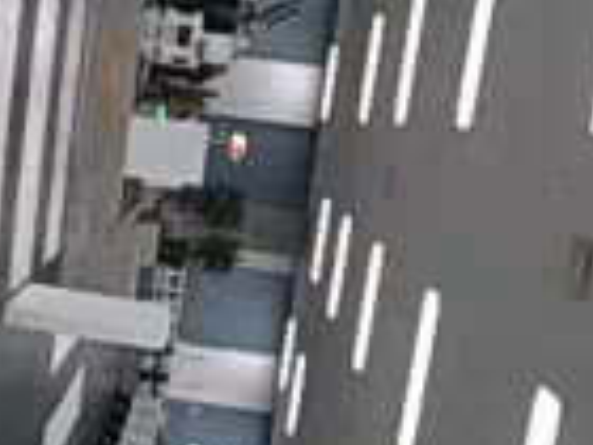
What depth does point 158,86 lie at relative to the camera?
9.89m

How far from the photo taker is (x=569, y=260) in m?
4.35

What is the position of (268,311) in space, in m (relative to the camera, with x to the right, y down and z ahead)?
(-0.462, 1.356, 14.028)

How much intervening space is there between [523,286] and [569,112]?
0.90 metres

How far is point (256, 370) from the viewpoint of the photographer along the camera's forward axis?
14029 millimetres

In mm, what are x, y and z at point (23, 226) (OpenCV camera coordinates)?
(-1529, 21, 4979)

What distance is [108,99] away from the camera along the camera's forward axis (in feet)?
23.68

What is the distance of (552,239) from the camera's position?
15.077ft

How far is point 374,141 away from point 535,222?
202.90 inches

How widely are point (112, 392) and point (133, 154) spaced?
4400 mm

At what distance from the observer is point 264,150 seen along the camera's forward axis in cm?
1388.4

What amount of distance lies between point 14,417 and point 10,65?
2.39m

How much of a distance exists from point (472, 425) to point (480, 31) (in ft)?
8.73

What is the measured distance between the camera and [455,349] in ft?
19.46

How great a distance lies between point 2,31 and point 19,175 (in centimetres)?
94.4

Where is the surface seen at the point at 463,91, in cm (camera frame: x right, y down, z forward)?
(111.2, -89.8, 661.2)

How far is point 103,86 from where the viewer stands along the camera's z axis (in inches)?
273.91

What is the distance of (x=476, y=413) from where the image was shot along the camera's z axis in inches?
208.47
